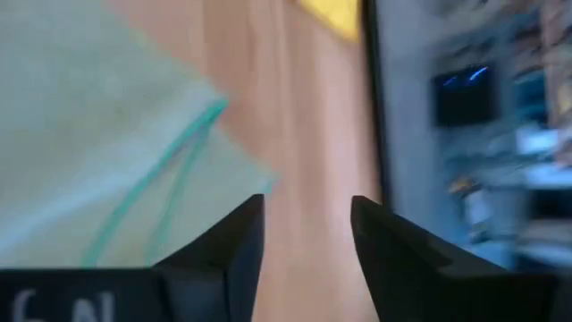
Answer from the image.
What depth would a depth sensor at the camera report for the surface at (285, 144)?
A: 0.157 m B: 0.486 m C: 0.276 m
Answer: C
What's the camera depth reading for the surface at (392, 95)?
A: 1.310 m B: 0.728 m C: 0.225 m D: 0.404 m
Answer: D
How far does the surface at (408, 269) lie from the point of view of this shot?
A: 0.028 m B: 0.043 m C: 0.018 m D: 0.066 m
Answer: D
Say the depth of the surface at (284, 243).
A: 0.185 m B: 0.271 m C: 0.126 m
Answer: B
Could you estimate how far the surface at (375, 96) is from the camera?
A: 1.198 m B: 0.673 m C: 2.131 m D: 0.379 m
Answer: D
